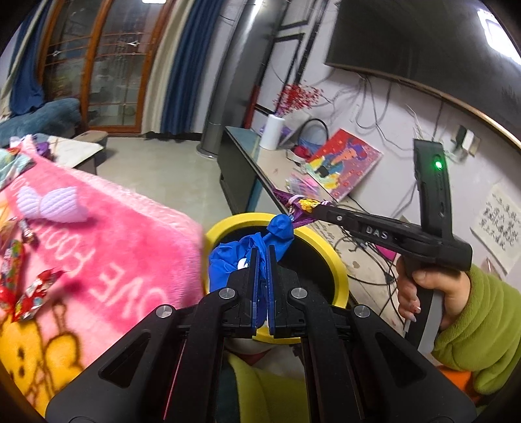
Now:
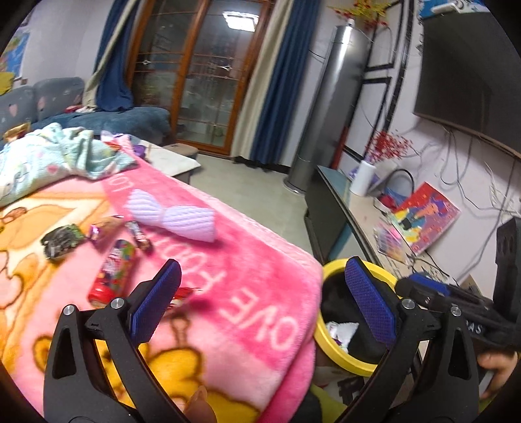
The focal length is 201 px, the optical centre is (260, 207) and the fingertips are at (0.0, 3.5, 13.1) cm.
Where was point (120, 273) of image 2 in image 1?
[12, 271]
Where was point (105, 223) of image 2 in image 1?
[2, 227]
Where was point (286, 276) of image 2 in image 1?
[154, 242]
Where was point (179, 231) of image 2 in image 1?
[54, 216]
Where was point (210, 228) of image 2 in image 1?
[74, 206]
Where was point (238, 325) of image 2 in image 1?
[106, 303]
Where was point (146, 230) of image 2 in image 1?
[34, 225]
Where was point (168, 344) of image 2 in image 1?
[53, 331]
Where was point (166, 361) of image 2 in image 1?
[54, 349]
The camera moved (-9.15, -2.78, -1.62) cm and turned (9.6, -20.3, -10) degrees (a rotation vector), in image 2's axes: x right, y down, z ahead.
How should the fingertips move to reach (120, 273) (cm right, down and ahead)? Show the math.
Match in image 1: (12, 271)
Lens distortion: too large to triangulate
Estimated depth: about 16.8 cm
Right of the camera: about -15.0 cm
Down from the camera: about 7.1 cm
From the fingertips = (right, down, depth) - fingertips = (-15.0, 7.1, 16.8) - (0.0, 3.5, 13.1) = (-15.0, 3.6, 3.7) cm
Between the fingers? no
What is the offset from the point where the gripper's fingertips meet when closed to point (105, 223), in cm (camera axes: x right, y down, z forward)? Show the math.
Match in image 1: (2, 227)
Lens distortion: too large to triangulate
Estimated depth: about 21.5 cm
Right of the camera: about -21.4 cm
Down from the camera: about 2.2 cm
From the fingertips = (right, down, depth) - fingertips = (-21.4, 2.2, 21.5) - (0.0, 3.5, 13.1) = (-21.4, -1.3, 8.4) cm
Between the fingers? no
